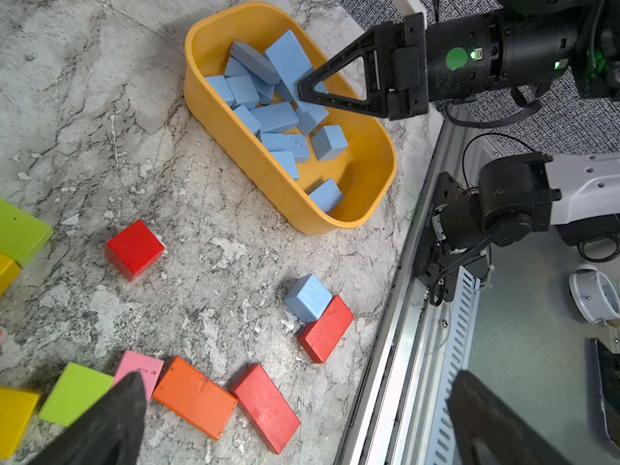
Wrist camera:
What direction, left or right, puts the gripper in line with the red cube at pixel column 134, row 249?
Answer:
left
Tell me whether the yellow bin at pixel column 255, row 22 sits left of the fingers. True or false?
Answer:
true
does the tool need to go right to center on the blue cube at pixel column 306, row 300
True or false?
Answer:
true
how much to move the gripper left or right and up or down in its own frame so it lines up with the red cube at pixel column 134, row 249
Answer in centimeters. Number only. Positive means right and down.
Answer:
(-11.6, 5.1)
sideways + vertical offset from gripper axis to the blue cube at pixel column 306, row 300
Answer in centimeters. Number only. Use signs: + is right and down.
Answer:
(1.3, 12.2)
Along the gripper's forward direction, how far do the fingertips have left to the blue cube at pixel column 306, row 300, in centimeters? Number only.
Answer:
16.5
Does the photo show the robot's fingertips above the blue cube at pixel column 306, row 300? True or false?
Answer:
false
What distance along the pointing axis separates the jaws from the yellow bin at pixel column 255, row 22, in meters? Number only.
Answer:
0.349
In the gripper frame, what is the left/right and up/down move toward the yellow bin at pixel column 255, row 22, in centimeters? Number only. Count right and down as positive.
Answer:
(-4.1, -9.0)
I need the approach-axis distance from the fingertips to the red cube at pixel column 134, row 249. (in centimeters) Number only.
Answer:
13.7
